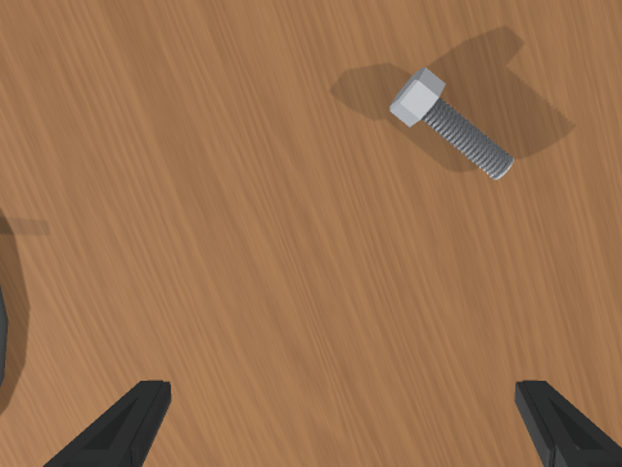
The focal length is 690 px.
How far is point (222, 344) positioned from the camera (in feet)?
0.850

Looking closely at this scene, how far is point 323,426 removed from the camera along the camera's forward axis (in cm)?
26.6

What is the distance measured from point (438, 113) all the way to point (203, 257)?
0.098m

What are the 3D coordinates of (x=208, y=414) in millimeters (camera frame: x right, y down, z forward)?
(-39, 69, 269)

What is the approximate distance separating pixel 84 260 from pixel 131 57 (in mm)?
76

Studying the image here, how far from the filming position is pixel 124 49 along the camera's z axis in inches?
9.04

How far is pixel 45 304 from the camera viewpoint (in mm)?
260

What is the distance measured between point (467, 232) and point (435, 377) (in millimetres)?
58

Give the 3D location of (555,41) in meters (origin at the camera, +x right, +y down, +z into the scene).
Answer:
(0.080, -0.062, 0.218)

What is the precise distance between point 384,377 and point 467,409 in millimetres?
34

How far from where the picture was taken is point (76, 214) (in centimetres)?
24.8

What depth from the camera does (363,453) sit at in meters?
0.269

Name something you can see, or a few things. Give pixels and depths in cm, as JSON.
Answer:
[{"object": "bolt", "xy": [449, 122], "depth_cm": 21.7}]

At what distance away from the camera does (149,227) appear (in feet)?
0.813

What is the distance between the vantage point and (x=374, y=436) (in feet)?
0.873
